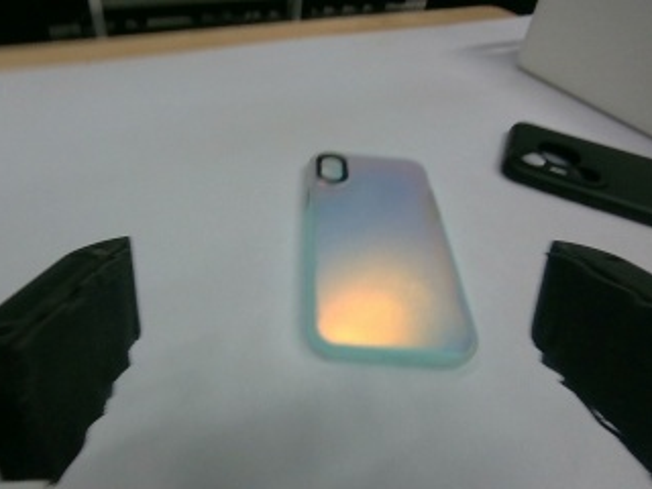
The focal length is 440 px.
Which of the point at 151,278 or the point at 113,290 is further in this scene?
the point at 151,278

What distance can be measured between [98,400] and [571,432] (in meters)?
0.181

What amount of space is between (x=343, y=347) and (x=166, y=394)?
7.6cm

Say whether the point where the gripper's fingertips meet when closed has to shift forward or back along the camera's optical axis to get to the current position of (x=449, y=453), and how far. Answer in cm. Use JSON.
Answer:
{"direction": "forward", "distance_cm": 5.5}

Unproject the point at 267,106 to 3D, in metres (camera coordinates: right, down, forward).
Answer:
(-0.045, -0.106, 0.338)

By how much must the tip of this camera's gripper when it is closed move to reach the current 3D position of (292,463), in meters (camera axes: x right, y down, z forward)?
(-0.014, 0.071, 0.043)

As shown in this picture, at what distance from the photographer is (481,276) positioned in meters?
0.239

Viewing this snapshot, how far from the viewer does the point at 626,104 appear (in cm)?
38.8

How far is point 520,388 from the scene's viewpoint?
19.4 cm

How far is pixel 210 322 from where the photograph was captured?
19.4cm

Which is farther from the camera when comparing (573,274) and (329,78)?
(329,78)

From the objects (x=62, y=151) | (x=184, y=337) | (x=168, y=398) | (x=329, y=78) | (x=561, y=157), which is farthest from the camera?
(x=329, y=78)

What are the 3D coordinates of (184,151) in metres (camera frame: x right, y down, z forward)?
(-0.093, -0.061, 0.283)

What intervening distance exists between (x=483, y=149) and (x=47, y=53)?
39.4 cm

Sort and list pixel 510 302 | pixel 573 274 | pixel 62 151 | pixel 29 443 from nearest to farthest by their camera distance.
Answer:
pixel 29 443 < pixel 573 274 < pixel 510 302 < pixel 62 151

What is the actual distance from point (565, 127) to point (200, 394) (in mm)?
359

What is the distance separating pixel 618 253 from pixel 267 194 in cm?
20.9

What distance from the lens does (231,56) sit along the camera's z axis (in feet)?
1.299

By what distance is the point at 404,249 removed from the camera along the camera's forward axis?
0.804ft

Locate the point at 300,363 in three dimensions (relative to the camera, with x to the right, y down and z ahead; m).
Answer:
(-0.011, 0.050, 0.186)

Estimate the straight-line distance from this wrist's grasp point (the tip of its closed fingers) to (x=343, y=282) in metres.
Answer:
0.109

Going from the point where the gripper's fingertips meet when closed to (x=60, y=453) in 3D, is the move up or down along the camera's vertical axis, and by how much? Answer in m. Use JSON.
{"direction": "down", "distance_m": 0.024}

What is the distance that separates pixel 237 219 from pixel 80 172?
4.02 inches

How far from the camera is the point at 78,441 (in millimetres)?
69

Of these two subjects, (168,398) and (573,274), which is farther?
(168,398)

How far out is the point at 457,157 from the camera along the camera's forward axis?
0.321 m

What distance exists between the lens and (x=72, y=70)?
34.0 centimetres
